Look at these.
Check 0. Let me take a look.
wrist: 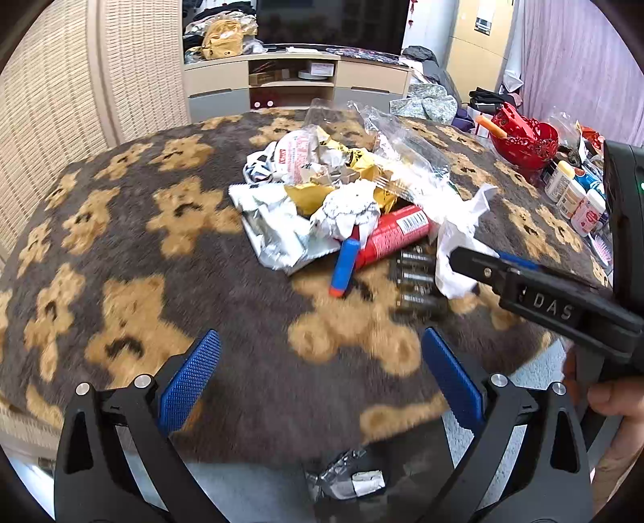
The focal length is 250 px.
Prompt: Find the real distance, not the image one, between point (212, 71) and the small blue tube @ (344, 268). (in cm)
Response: roughly 148.2 cm

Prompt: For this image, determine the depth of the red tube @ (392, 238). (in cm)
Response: It's roughly 20.0 cm from the lens.

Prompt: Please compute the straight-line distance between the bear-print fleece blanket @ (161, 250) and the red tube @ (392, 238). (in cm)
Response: That's roughly 21.1 cm.

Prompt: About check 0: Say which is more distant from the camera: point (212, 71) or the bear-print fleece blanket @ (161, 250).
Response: Point (212, 71), I'd say.

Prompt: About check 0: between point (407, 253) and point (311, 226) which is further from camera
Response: Point (407, 253) is further.

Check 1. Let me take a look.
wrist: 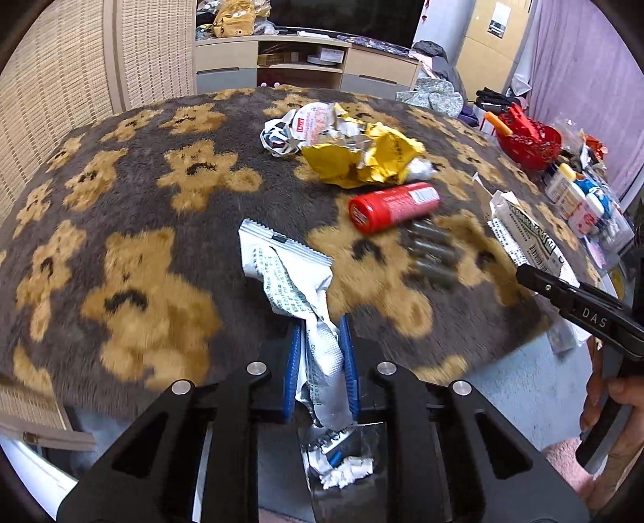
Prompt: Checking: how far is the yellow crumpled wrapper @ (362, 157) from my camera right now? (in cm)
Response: Around 20.4 cm.

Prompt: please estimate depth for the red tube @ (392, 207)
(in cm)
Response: 19.5 cm from the camera.

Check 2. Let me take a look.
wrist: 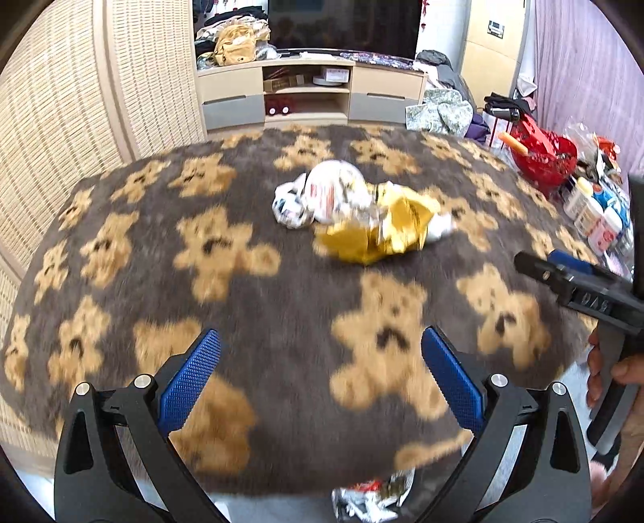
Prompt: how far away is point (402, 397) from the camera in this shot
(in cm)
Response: Close to 15.9 cm.

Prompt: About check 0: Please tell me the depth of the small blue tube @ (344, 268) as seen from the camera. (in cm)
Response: Estimated at 17.8 cm.

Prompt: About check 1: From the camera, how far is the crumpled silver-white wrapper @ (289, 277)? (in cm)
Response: It's roughly 12.0 cm from the lens.

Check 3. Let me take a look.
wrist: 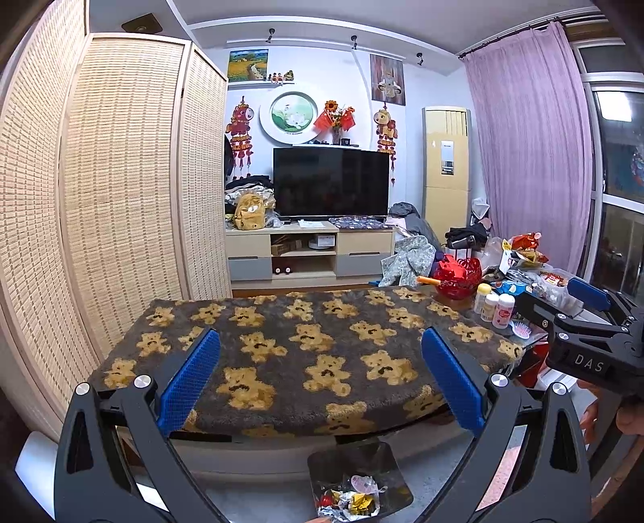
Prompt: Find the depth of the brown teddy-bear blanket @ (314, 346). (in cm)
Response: About 59.9 cm from the camera.

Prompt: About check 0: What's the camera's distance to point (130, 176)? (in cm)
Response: About 27.9 cm.

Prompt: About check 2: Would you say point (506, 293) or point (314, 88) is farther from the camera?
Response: Point (314, 88), by depth.

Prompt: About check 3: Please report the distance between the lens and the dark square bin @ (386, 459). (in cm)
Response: Estimated at 40.6 cm.

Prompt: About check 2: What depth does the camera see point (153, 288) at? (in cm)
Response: About 20.5 cm from the camera.

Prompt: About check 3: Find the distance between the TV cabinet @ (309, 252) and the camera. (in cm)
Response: Approximately 195.8 cm.

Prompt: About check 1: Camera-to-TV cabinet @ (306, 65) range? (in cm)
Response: 115.7 cm from the camera.

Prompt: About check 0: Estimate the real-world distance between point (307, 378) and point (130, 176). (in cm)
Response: Close to 37.2 cm.

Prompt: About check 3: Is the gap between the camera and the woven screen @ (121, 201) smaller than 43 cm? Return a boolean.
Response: false

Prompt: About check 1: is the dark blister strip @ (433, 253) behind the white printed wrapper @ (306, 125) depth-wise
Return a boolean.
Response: false

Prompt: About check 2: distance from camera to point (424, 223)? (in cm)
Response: I'd say 20.2 cm.

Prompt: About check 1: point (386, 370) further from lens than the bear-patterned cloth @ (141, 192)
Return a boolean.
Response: false

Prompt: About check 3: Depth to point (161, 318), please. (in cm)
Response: About 66.3 cm.

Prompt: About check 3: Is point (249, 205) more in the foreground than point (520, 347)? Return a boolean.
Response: false

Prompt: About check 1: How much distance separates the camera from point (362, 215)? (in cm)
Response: Depth: 19.5 cm.

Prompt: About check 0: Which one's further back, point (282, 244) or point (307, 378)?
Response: Farther: point (282, 244)

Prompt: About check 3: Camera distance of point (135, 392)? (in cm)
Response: About 5.9 cm.

